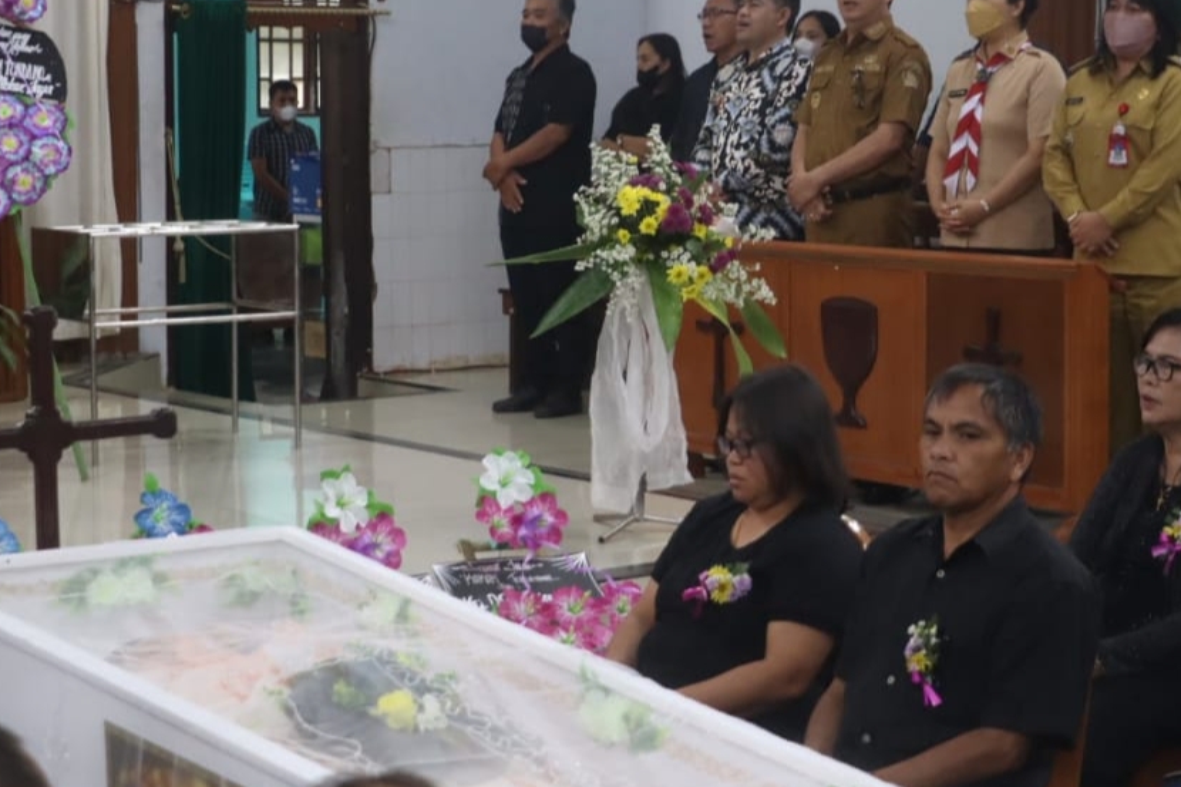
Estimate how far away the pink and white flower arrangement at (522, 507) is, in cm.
444.9
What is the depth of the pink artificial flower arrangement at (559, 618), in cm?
403.1
